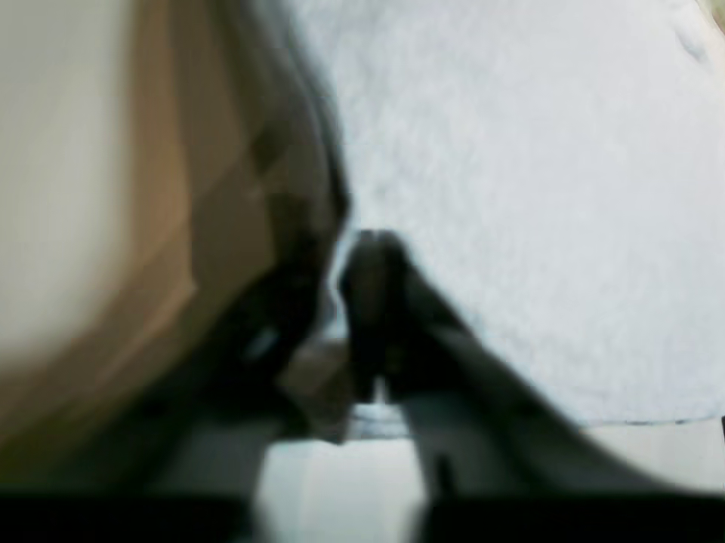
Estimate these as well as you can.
Check whether the spot at pixel 354,308 lies at a greater depth than the spot at pixel 32,440.
(A) No (B) Yes

B

What depth would a depth sensor at the camera report for the spot at pixel 10,236?
(A) 5 centimeters (B) 7 centimeters

B

How far does the spot at pixel 129,265 lie from the point of view of this shot?
(A) 18 centimeters (B) 8 centimeters

B

How much distance separates the camera from the spot at pixel 72,278?
(A) 8 centimeters (B) 6 centimeters

A

Determine the distance from the spot at pixel 129,265 to the spot at pixel 10,236.
(A) 4 centimeters (B) 2 centimeters

B

The spot at pixel 72,278 is how far from the spot at pixel 354,308?
(A) 6 centimeters (B) 27 centimeters (C) 13 centimeters

A

